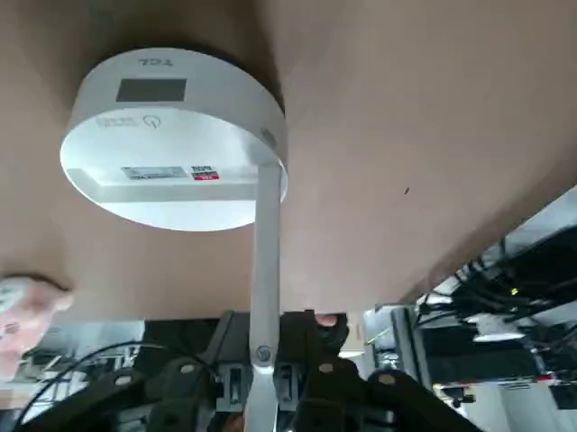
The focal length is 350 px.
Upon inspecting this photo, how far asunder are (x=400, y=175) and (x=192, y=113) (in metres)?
0.178

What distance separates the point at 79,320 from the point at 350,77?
655 millimetres

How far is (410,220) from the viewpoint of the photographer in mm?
336

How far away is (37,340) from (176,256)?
20.2 centimetres

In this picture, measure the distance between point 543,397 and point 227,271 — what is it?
4.203m

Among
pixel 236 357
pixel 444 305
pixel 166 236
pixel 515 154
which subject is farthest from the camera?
pixel 444 305

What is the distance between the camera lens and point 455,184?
282 millimetres

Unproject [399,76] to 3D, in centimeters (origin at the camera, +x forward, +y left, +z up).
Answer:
(18.4, -5.8, 7.7)

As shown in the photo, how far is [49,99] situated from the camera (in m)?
0.185

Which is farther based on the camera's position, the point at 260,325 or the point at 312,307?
the point at 312,307

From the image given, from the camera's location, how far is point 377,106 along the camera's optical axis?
20.3 centimetres

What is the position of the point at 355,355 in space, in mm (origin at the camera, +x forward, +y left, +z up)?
(2322, -430, -906)

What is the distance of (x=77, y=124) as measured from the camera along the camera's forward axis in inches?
5.75

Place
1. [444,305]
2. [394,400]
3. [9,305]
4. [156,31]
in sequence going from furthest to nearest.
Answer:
[444,305], [9,305], [156,31], [394,400]

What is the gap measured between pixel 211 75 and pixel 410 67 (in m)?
0.102

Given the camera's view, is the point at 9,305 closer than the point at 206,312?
Yes

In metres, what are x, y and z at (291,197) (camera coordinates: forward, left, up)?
(0.287, 0.000, 0.018)

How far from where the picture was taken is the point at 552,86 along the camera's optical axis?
0.644 ft

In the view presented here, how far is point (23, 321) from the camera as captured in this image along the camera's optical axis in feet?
1.248

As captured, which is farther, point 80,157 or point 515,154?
point 515,154

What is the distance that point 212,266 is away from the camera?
1.375 feet

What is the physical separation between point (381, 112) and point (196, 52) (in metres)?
0.111

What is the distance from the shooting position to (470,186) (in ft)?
0.944
